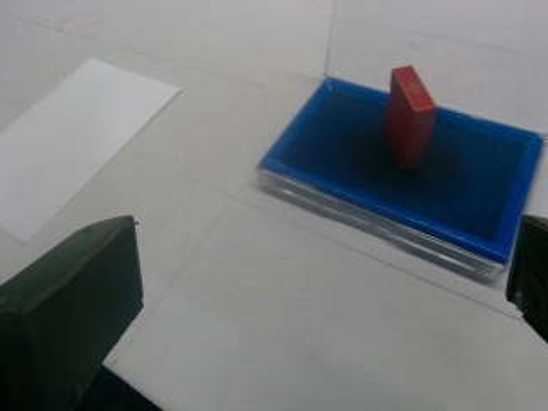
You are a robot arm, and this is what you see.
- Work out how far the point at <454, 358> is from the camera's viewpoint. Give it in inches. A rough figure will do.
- 6 inches
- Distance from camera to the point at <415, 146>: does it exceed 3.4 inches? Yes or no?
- Yes
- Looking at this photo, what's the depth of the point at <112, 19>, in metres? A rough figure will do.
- 0.37 metres
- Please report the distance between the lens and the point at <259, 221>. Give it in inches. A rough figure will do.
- 8 inches
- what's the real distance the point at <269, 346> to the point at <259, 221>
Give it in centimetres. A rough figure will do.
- 7 centimetres
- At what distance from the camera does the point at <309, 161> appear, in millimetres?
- 209 millimetres
